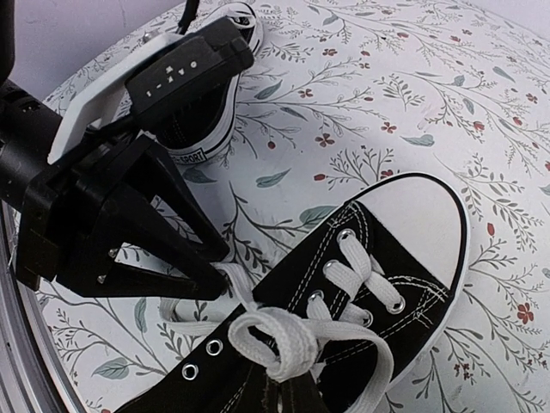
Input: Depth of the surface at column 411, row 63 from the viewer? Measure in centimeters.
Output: Estimated at 26.3 cm.
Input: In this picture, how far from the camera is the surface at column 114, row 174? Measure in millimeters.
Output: Roughly 116 mm from the viewpoint.
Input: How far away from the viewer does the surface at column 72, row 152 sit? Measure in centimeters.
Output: It's about 10.4 cm away.
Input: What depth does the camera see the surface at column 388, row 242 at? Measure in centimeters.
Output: About 13.4 cm from the camera.
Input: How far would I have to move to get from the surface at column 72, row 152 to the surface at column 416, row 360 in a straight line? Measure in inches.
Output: 7.3 in or so.
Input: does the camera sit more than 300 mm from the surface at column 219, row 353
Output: Nope.
